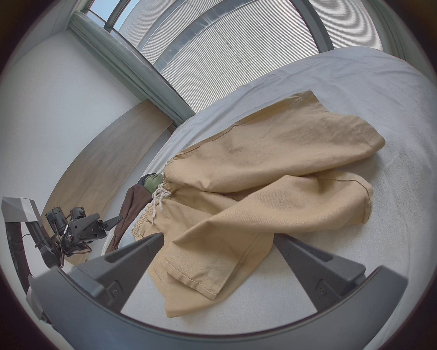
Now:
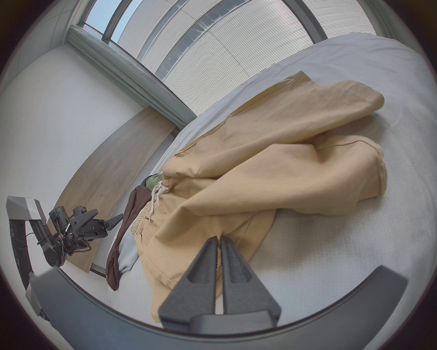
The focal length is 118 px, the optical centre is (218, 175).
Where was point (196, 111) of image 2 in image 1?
[194, 107]
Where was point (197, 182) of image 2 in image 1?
[206, 195]
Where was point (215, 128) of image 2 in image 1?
[219, 134]
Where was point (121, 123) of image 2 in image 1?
[117, 116]
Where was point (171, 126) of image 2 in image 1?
[168, 121]
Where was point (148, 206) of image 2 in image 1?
[150, 208]
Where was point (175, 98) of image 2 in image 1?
[174, 93]
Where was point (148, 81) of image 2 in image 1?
[148, 74]
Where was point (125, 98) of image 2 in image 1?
[123, 89]
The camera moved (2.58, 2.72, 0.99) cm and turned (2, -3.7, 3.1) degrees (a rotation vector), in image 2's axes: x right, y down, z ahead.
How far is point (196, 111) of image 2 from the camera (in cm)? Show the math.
Same point in image 1: (194, 107)
Lens distortion: too large to triangulate
Depth ≈ 117.2 cm
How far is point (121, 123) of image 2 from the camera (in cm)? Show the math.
Same point in image 1: (117, 116)
Lens distortion: too large to triangulate
Depth ≈ 87.4 cm
